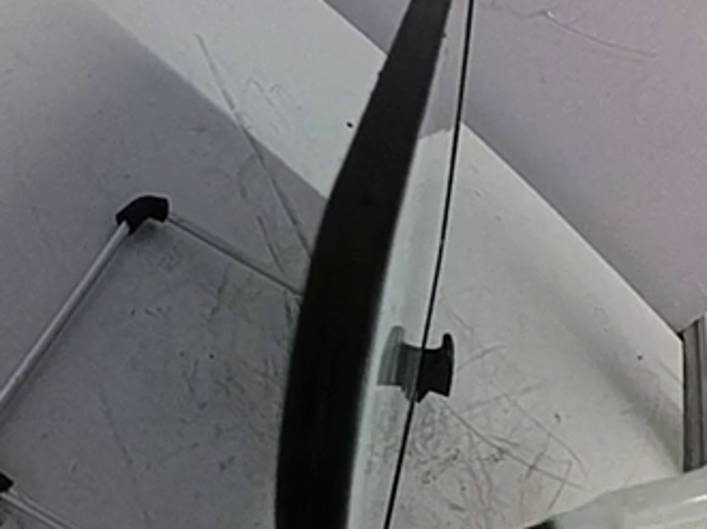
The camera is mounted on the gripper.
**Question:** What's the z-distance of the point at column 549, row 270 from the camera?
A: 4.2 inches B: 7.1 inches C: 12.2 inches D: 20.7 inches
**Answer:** D: 20.7 inches

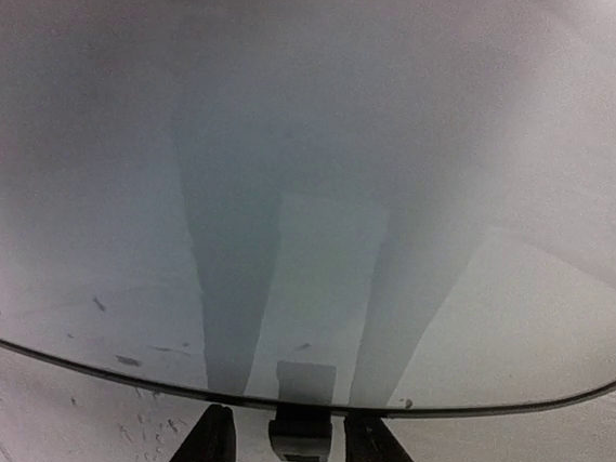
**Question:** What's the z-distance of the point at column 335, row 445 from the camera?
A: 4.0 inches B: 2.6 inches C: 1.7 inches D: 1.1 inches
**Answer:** A: 4.0 inches

